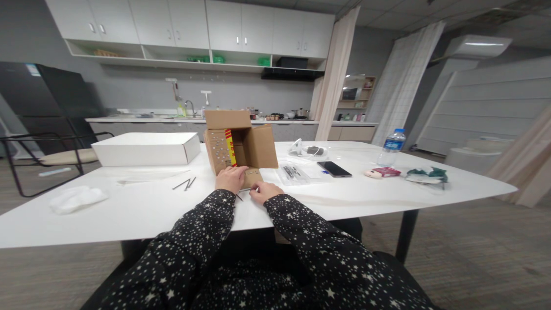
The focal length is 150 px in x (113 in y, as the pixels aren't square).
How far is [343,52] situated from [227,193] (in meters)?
2.51

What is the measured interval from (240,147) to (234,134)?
0.09m

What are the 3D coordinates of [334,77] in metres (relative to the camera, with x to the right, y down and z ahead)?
(0.800, -1.406, 2.149)

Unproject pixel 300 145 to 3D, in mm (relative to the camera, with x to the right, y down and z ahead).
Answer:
(136, -67, 866)

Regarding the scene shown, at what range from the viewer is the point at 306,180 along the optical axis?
576 millimetres

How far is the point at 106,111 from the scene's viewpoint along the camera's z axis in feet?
7.54

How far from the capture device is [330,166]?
723 millimetres

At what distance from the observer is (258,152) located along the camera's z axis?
1.782 feet

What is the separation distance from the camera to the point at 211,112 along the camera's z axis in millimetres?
471

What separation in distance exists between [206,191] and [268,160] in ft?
0.78

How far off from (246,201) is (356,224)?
19.59 inches

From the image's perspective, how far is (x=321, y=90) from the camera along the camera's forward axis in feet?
8.03

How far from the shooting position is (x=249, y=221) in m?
0.37

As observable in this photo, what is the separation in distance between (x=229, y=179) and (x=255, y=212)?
0.13 m

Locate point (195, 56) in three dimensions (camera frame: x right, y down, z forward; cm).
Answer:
(-110.1, -179.9, 202.8)

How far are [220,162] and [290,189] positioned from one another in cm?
25.5

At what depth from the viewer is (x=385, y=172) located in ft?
2.22

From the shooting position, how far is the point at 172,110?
251.1 cm
